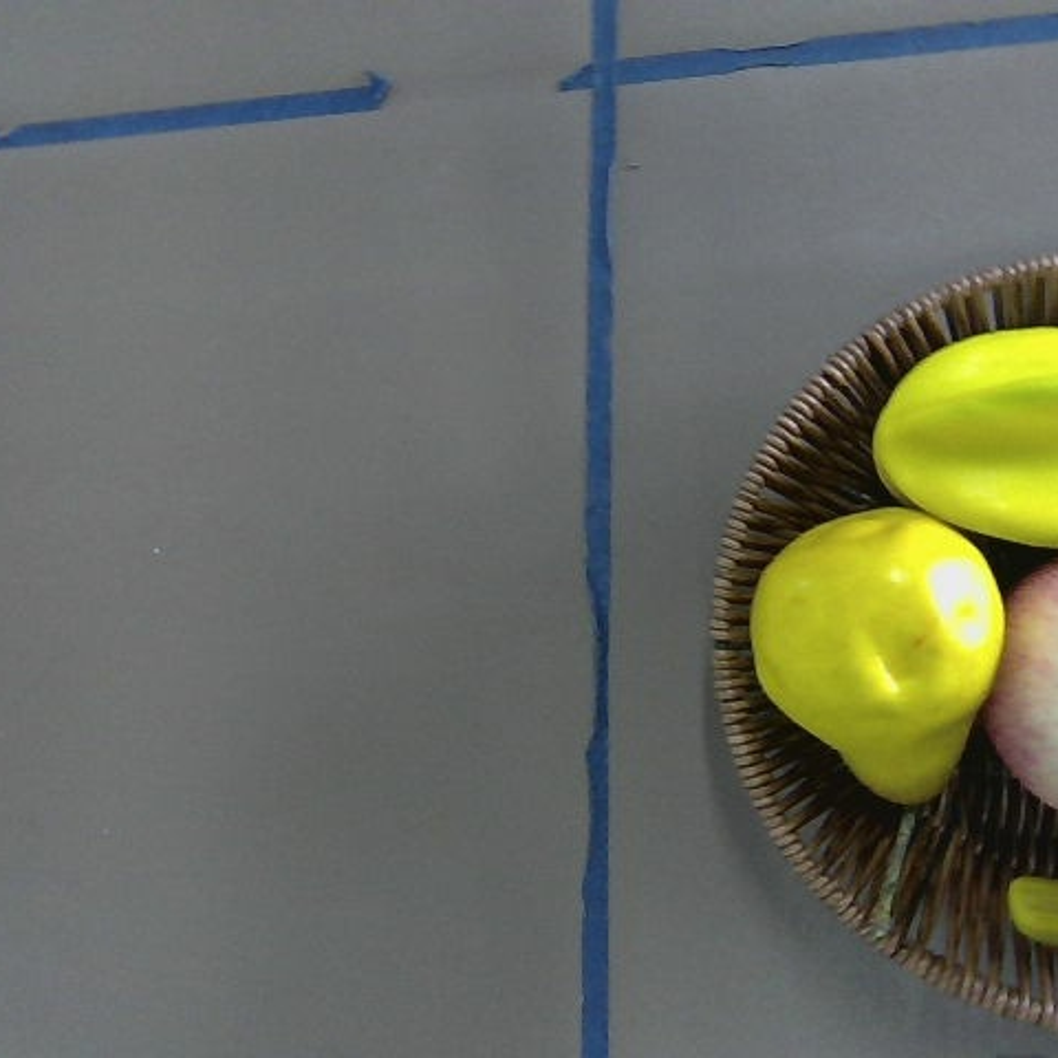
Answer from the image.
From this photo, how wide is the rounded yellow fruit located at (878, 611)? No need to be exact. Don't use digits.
Three inches
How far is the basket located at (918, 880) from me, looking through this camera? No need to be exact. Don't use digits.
Thirteen inches
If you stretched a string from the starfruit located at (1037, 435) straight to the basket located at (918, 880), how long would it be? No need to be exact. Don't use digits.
Six inches
